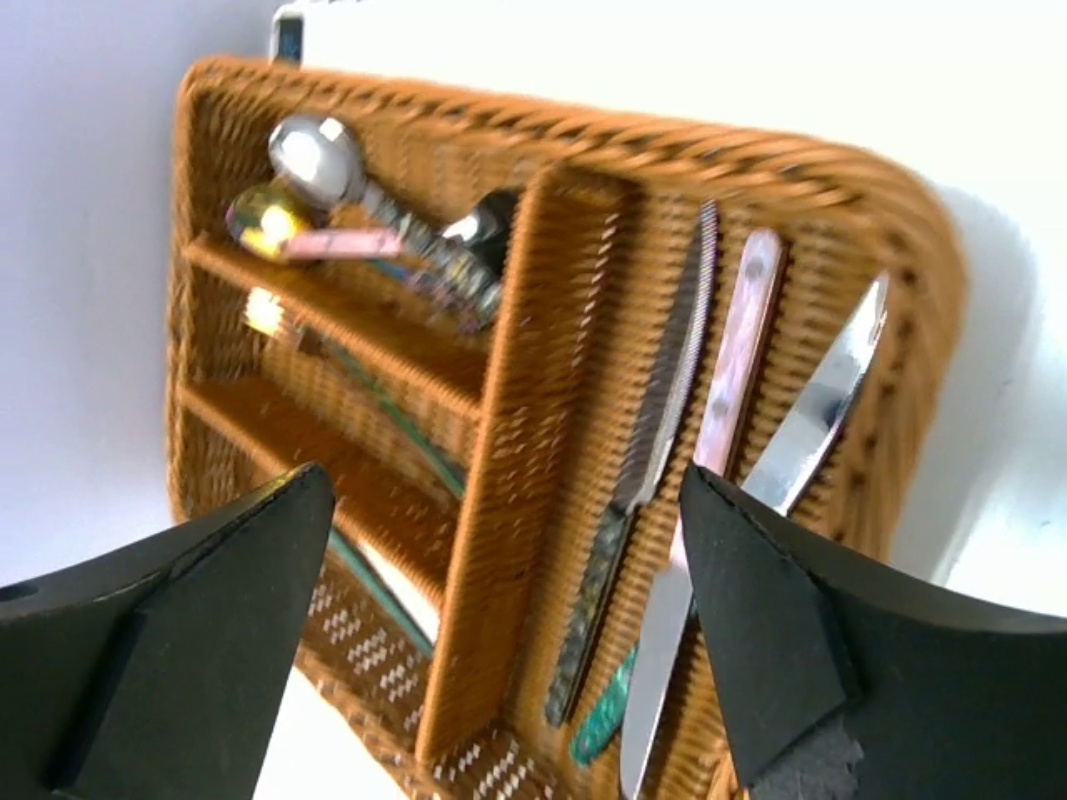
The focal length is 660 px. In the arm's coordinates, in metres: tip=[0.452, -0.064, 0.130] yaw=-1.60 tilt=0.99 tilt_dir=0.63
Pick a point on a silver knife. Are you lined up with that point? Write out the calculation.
Silver knife: at (664, 399)
Where the gripper would land if it went straight down: (712, 426)
Error right in the picture ≈ -0.024 m
Error up in the picture ≈ 0.006 m
Picture right, in the arm's axes = (cos(yaw), sin(yaw)) = (cos(-1.60), sin(-1.60)) = (-0.029, -1.000)
Picture up, in the arm's axes = (-sin(yaw), cos(yaw)) = (1.000, -0.029)
Move = error right × picture right + error up × picture up = -0.024 × (-0.029, -1.000) + 0.006 × (1.000, -0.029) = (0.007, 0.024) m
Target = tip + move = (0.452, -0.064) + (0.007, 0.024) = (0.459, -0.040) m
Distance to move = √(0.007² + 0.024²) = 0.025 m
Lined up (within 0.02 m)? 0.025 ≥ 0.02, so no
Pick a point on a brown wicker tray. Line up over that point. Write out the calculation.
Brown wicker tray: at (530, 400)
Where the gripper would land if it went straight down: (712, 426)
Error right in the picture ≈ -0.063 m
Error up in the picture ≈ 0.004 m
Picture right, in the arm's axes = (cos(yaw), sin(yaw)) = (cos(-1.60), sin(-1.60)) = (-0.029, -1.000)
Picture up, in the arm's axes = (-sin(yaw), cos(yaw)) = (1.000, -0.029)
Move = error right × picture right + error up × picture up = -0.063 × (-0.029, -1.000) + 0.004 × (1.000, -0.029) = (0.006, 0.063) m
Target = tip + move = (0.452, -0.064) + (0.006, 0.063) = (0.458, -0.001) m
Distance to move = √(0.006² + 0.063²) = 0.063 m
Lined up already (within 0.02 m)? 0.063 ≥ 0.02, so no
